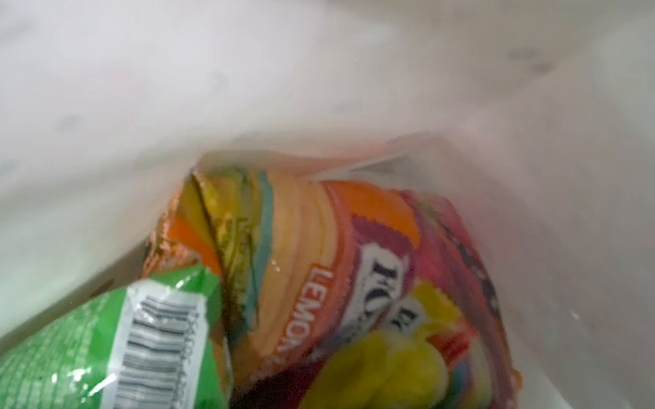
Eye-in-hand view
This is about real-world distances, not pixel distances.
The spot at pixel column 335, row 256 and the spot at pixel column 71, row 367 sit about 0.060 m from each other.
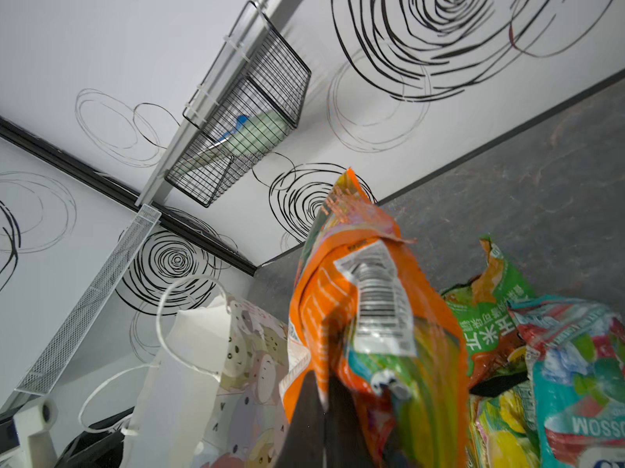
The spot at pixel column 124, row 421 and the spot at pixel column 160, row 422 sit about 0.049 m from each other.
